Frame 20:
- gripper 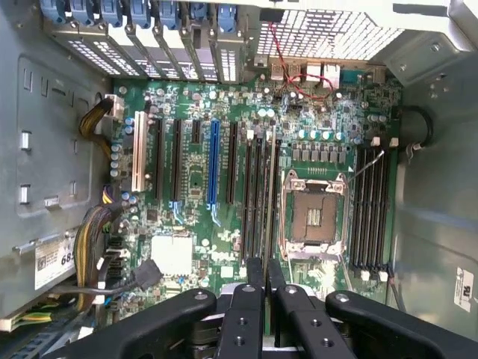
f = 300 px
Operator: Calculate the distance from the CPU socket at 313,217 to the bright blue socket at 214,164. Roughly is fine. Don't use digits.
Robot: five inches
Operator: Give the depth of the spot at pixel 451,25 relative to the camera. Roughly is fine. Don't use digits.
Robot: eight inches
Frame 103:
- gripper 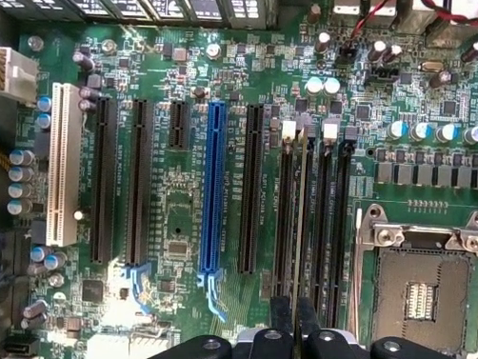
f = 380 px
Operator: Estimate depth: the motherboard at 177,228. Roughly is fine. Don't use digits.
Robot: eight inches
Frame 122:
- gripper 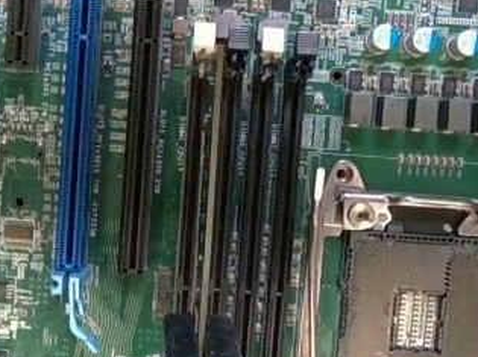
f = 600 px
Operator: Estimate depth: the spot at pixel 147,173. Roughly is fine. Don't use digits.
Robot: seven inches
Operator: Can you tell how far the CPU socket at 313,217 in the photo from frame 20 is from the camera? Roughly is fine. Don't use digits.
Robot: thirteen inches
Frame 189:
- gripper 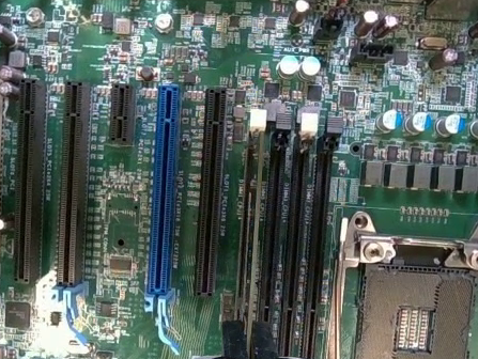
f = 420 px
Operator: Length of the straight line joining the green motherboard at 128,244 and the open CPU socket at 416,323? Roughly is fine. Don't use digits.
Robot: five inches
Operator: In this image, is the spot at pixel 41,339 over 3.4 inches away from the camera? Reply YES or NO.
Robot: YES
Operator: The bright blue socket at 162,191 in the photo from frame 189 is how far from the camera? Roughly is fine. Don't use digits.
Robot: seven inches
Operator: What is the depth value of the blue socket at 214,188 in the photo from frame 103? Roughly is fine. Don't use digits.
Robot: eight inches
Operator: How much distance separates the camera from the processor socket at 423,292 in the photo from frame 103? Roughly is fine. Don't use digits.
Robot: eight inches
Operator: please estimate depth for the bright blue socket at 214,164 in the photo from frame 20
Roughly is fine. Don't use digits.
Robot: thirteen inches
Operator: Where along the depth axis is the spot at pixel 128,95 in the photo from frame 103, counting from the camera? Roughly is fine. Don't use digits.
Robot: eight inches
